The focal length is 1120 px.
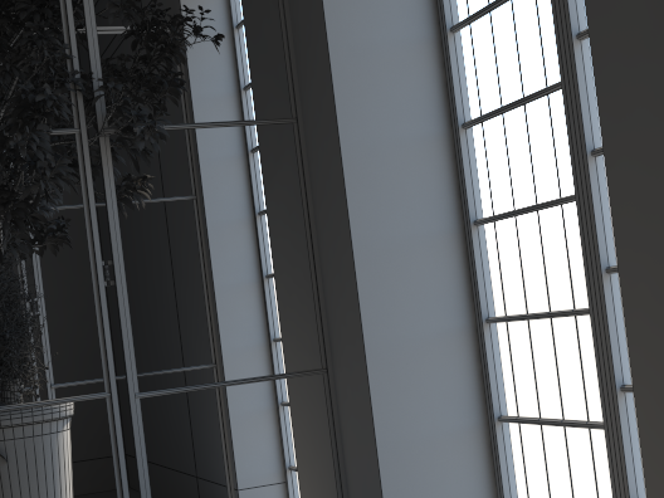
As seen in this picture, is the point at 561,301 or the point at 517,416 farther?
the point at 517,416

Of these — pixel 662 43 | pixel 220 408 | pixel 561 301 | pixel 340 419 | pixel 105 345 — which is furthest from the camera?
pixel 220 408

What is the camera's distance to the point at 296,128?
16.6ft

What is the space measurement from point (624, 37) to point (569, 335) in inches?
62.4

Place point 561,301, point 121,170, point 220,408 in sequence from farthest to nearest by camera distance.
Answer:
point 121,170
point 220,408
point 561,301

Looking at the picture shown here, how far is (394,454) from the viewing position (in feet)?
15.2

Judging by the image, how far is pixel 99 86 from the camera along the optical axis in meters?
4.69

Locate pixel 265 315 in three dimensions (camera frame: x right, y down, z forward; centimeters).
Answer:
(-44, 44, 736)

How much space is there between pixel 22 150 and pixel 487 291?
203cm

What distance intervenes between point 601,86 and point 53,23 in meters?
2.93

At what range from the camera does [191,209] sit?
7.56 metres

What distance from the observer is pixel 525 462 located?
4.65 m

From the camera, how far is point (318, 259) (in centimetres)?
502

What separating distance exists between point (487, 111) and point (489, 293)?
30.1 inches

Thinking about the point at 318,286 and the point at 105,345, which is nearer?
the point at 105,345

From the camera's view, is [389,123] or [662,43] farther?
[389,123]

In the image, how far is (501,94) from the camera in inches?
181

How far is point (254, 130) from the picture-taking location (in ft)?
24.1

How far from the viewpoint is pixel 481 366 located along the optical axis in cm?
485

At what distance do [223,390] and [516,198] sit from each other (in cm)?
327

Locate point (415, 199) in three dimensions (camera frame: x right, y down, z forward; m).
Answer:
(0.35, -0.21, 4.81)

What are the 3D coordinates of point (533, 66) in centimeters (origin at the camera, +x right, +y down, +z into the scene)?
(77, -70, 437)

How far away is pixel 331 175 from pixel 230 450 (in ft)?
9.81
